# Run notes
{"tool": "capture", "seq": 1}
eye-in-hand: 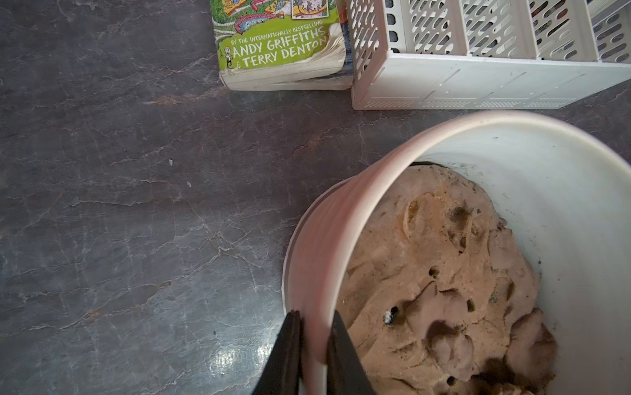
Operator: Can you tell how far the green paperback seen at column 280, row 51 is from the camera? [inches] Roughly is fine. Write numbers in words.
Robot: Nine inches
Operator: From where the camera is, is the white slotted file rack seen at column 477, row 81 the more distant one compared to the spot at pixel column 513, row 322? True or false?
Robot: True
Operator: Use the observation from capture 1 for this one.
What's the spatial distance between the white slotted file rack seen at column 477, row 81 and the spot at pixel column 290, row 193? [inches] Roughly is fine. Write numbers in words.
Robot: Nine inches
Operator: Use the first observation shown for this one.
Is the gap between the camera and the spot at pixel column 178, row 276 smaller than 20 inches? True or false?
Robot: True
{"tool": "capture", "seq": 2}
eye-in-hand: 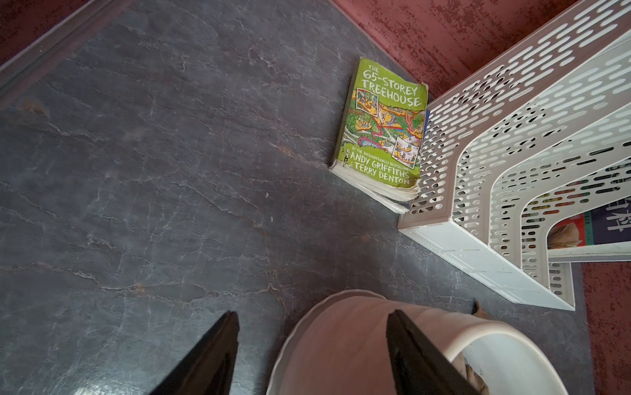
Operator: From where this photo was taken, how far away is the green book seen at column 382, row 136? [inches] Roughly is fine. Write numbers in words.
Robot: Thirteen inches
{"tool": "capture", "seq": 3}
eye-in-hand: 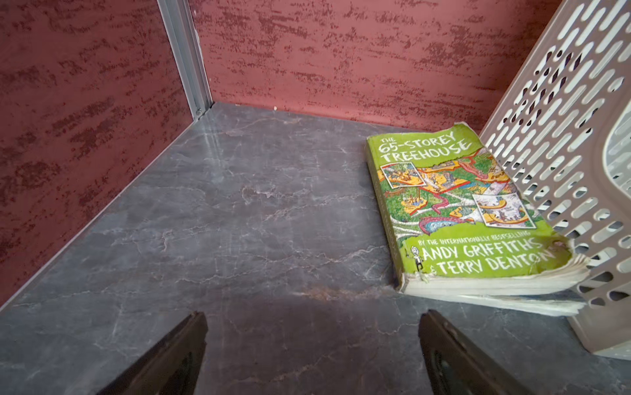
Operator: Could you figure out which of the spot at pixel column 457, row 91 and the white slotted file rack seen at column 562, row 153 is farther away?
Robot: The spot at pixel column 457, row 91
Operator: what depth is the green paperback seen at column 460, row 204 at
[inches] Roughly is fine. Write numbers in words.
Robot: Eight inches
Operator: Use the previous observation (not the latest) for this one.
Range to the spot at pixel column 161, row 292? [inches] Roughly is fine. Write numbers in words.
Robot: Eight inches
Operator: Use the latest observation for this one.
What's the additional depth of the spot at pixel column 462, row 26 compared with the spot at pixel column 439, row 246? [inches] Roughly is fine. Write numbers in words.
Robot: Six inches
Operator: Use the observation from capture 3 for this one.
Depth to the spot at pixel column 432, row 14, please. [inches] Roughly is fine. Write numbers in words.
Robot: Thirteen inches
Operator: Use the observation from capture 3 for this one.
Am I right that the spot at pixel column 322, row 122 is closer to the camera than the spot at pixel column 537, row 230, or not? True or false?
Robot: False
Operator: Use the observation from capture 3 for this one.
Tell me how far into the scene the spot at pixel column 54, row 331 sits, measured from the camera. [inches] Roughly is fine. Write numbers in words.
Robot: Six inches
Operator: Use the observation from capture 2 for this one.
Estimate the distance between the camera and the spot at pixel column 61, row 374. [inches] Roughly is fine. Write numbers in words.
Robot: Seven inches
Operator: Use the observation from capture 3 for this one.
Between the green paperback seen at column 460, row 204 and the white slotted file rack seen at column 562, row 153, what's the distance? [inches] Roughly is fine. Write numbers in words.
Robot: Four inches
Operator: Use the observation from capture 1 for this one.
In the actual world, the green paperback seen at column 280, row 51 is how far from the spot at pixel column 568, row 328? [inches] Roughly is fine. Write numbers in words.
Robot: Twelve inches
